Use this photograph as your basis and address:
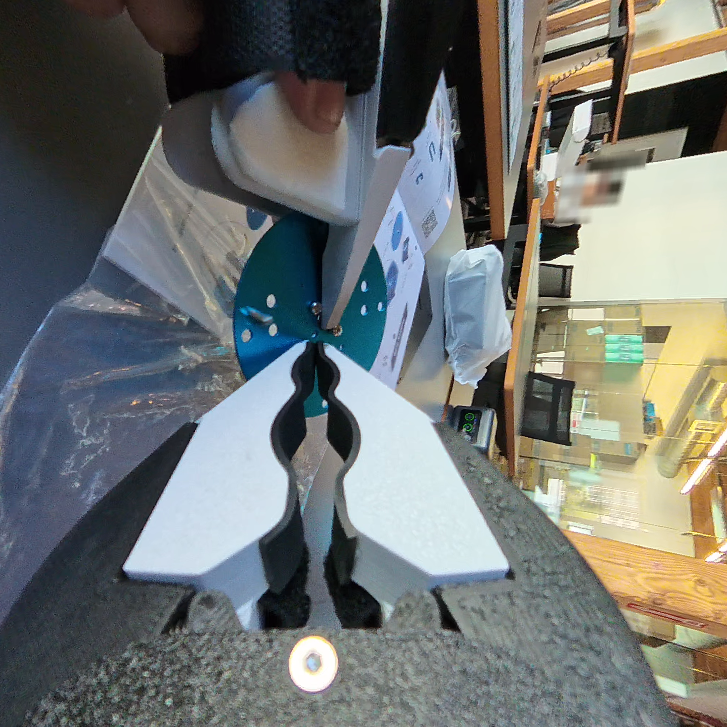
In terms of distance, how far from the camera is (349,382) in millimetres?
110

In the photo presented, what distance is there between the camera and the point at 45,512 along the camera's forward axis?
11.0 centimetres

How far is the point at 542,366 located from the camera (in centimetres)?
510.8

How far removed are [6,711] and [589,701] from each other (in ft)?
0.236

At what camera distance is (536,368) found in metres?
5.111

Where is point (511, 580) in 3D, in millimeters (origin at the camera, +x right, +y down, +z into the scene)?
(23, 35, 64)

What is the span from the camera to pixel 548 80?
9.934 feet

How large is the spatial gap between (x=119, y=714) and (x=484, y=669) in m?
0.043

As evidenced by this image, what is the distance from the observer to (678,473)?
3974 millimetres

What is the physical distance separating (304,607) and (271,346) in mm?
202

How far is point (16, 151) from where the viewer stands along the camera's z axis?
4.09 inches

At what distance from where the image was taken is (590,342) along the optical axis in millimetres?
5038

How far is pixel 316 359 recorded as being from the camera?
5.29 inches

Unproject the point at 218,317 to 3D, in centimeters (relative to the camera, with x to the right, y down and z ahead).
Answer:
(-6.6, -2.0, 17.5)

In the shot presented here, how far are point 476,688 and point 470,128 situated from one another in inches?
40.99

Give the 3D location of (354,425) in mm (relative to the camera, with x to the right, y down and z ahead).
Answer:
(-3, 15, 95)
